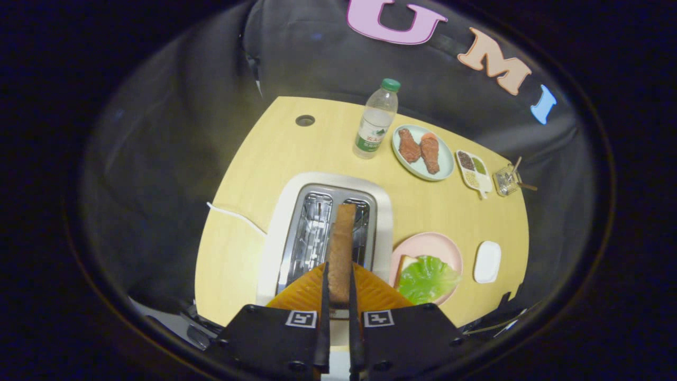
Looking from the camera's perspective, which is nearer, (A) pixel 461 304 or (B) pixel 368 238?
(B) pixel 368 238

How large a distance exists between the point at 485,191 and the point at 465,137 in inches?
15.36

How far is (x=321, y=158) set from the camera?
0.409m

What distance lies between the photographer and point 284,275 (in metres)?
0.145

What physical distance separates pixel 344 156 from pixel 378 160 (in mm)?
88

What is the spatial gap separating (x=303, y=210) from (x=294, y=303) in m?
0.118

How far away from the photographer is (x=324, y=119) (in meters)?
0.481

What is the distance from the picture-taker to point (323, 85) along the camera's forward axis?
1.801 feet

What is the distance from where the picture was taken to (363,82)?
0.518 metres

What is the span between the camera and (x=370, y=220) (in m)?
0.184

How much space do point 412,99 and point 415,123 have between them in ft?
0.470

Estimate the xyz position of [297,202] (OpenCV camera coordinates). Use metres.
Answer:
(-0.049, 0.007, 0.182)

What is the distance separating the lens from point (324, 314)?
69mm

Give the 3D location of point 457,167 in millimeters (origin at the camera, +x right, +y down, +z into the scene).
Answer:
(375, -112, 470)

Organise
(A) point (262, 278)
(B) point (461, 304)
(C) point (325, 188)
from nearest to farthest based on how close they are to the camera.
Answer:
(A) point (262, 278)
(C) point (325, 188)
(B) point (461, 304)

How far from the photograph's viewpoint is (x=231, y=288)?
25.5 centimetres

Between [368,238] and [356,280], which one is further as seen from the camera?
[368,238]

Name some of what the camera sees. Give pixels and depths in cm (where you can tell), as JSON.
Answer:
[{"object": "wooden table", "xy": [254, 174], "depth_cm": 36.7}, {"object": "white cord", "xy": [236, 215]}, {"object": "toaster", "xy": [330, 233]}, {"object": "pink plate", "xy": [431, 243], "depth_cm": 33.2}]
